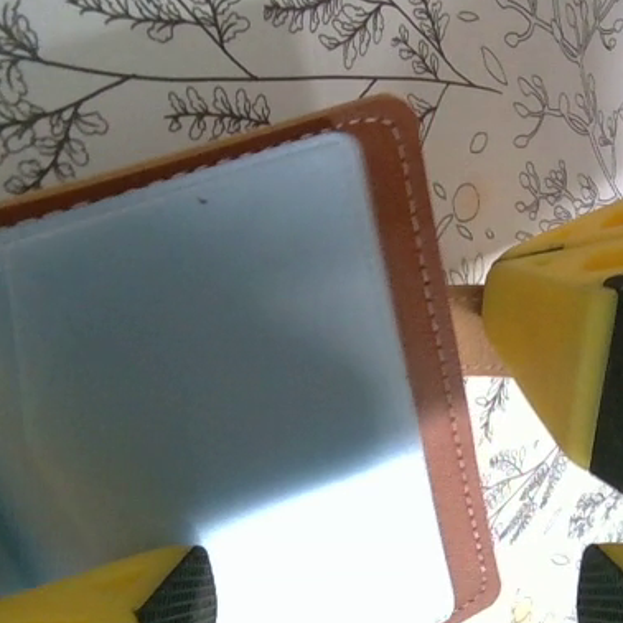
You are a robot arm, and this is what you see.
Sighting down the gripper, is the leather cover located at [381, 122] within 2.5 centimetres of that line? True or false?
False.

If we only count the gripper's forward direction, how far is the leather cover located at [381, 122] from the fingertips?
1.4 inches.

